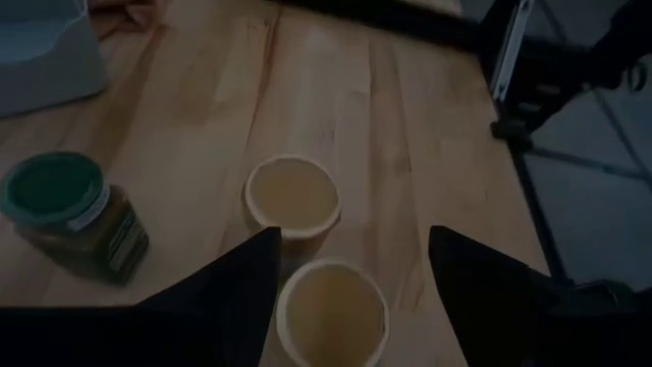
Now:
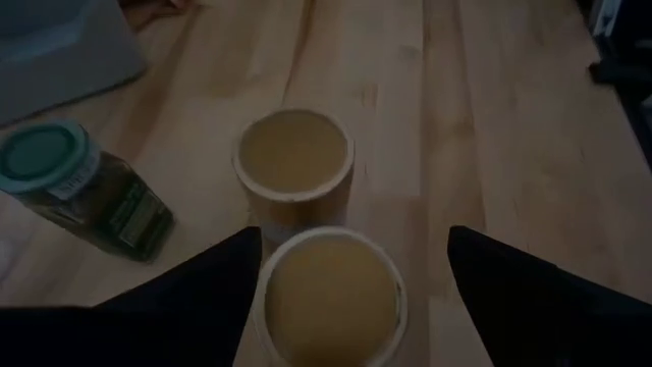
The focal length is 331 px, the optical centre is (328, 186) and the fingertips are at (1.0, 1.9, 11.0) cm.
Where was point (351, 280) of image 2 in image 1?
[348, 301]
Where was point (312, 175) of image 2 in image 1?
[310, 217]
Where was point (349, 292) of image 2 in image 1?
[347, 310]
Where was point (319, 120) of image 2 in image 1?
[313, 170]
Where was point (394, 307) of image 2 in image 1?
[380, 319]
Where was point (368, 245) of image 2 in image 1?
[360, 273]
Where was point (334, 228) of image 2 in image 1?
[333, 260]
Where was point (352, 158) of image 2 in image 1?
[340, 205]
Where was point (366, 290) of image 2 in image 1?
[359, 308]
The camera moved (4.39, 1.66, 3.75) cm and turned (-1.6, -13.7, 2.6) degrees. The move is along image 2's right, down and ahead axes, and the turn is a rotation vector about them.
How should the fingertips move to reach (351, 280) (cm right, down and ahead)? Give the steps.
In image 1: (348, 301)
Lens distortion: small
Without the rotation = (348, 301) rotated by (1.6, 13.7, -2.6) degrees = (435, 293)
Parallax in x = 435 − 351 = 84 px
Pixels from centre = 435 − 328 = 107 px
Depth = (focal length × move right − pixels from centre × move ahead) ÷ parallax = (331 × 4.39 − 107 × 3.75) ÷ 84 = (1453.09 − 401.25) ÷ 84 = 1051.84 ÷ 84 = 12.5 cm
Right of the camera = (x − centre x) × depth ÷ focal length = (351 − 328) × 12.5 ÷ 331 = 0.9 cm
Down from the camera = (y − centre y) × depth ÷ focal length = (280 − 186) × 12.5 ÷ 331 = 3.5 cm
From the fingertips = (right, down, depth) − fingertips = (0.9, 3.5, 12.5) − (1.0, 1.9, 11.0) = (-0.1, 1.6, 1.5) cm
Between the fingers? no
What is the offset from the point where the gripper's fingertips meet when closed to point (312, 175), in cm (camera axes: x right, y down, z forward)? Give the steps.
In image 1: (310, 217)
Lens distortion: small
Without the rotation = (310, 217) rotated by (1.6, 13.7, -2.6) degrees = (391, 207)
Parallax in x = 391 − 312 = 79 px
Pixels from centre = 391 − 328 = 63 px
Depth = (focal length × move right − pixels from centre × move ahead) ÷ parallax = (331 × 4.39 − 63 × 3.75) ÷ 79 = (1453.09 − 236.25) ÷ 79 = 1216.84 ÷ 79 = 15.4 cm
Right of the camera = (x − centre x) × depth ÷ focal length = (312 − 328) × 15.4 ÷ 331 = -0.7 cm
Down from the camera = (y − centre y) × depth ÷ focal length = (175 − 186) × 15.4 ÷ 331 = -0.5 cm
From the fingertips = (right, down, depth) − fingertips = (-0.7, -0.5, 15.4) − (1.0, 1.9, 11.0) = (-1.7, -2.4, 4.4) cm
Between the fingers? no
